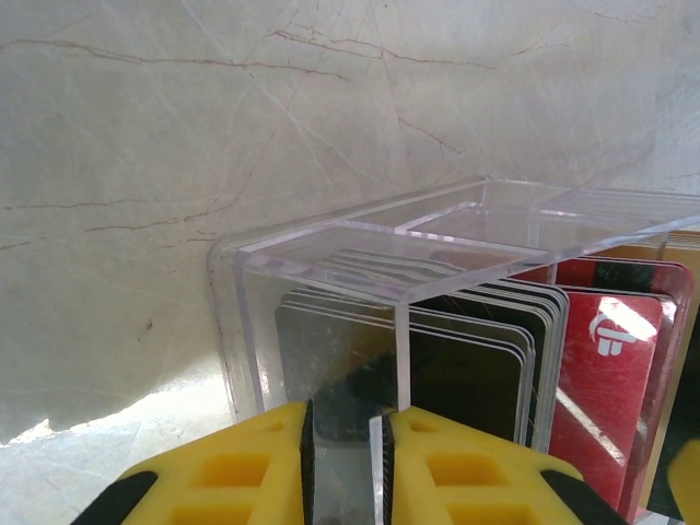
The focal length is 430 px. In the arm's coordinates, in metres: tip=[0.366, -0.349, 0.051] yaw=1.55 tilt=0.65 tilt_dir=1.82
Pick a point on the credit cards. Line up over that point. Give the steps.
Credit cards: pixel (613, 383)
Where the gripper would land: (347, 426)
Offset right in the image ≈ 0.053 m
Offset up in the image ≈ 0.006 m
Image right, in the arm's axes = (cos(yaw), sin(yaw)) = (cos(1.55), sin(1.55)) = (0.021, 1.000)
Image up, in the arm's axes = (-sin(yaw), cos(yaw)) = (-1.000, 0.021)
Move = offset right × image right + offset up × image up = 0.053 × (0.021, 1.000) + 0.006 × (-1.000, 0.021) = (-0.005, 0.053) m
Target = tip + move = (0.366, -0.349) + (-0.005, 0.053) = (0.361, -0.296) m
Distance to move = √((-0.005)² + 0.053²) = 0.053 m
Lined up to begin with (within 0.02 m)? 0.053 ≥ 0.02, so no
